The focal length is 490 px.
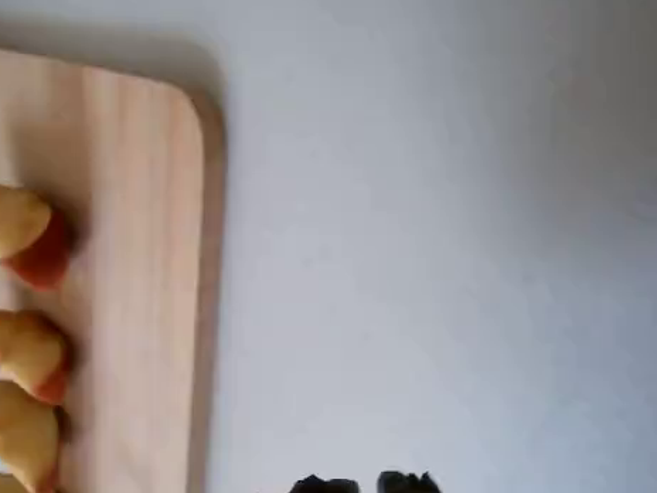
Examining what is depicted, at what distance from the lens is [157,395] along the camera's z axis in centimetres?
17.4

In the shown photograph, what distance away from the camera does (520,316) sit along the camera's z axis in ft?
0.374

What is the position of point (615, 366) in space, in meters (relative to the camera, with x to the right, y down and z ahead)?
(0.057, 0.024, 0.107)

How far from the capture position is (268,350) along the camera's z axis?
0.504ft

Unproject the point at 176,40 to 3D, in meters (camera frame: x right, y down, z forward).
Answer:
(-0.045, -0.061, 0.147)

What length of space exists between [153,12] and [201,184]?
5.6 cm

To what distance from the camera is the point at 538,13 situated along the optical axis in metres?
0.102

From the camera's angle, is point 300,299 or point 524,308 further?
point 300,299

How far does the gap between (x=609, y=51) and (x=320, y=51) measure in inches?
2.34

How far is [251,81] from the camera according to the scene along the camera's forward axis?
137 mm

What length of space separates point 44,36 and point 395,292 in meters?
0.161

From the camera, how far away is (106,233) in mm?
170

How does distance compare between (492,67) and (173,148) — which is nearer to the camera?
(492,67)

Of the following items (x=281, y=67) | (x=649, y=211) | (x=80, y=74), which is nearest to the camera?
(x=649, y=211)

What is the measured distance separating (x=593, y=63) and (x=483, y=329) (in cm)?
5.6

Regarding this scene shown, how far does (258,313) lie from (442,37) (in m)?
0.088

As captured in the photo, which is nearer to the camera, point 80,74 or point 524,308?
point 524,308

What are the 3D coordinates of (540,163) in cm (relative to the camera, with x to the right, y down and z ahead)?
(4.1, -1.6, 10.7)

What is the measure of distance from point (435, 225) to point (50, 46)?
157 mm

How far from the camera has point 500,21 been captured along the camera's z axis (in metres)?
0.106

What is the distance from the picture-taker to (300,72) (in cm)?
12.9

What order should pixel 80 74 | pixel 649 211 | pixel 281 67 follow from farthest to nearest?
1. pixel 80 74
2. pixel 281 67
3. pixel 649 211

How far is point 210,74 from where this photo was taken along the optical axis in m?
0.143
